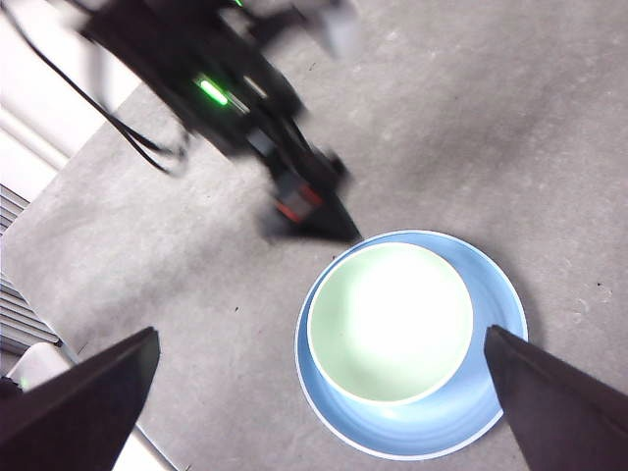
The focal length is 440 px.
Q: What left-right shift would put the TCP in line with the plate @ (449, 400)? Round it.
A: Right: 10 cm.
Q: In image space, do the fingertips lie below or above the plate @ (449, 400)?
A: Above.
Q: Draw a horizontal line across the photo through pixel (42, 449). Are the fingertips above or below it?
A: Above.
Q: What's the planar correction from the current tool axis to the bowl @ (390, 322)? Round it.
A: Right: 6 cm, down: 15 cm.
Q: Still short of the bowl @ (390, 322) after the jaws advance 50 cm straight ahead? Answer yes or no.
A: No.
